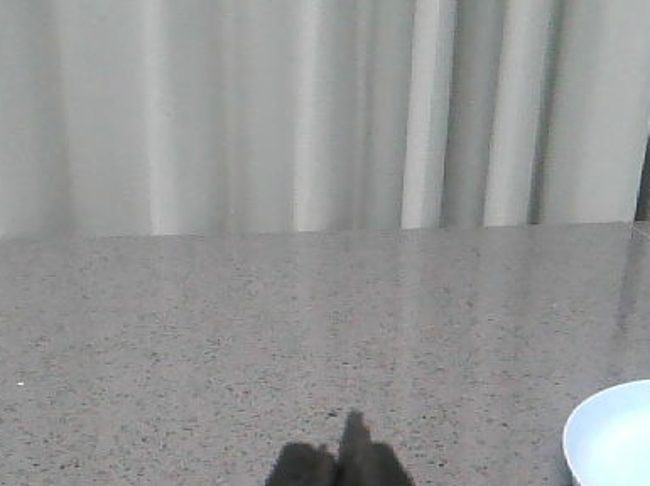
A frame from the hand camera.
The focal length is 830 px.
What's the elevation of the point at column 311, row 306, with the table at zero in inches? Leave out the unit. 0.0
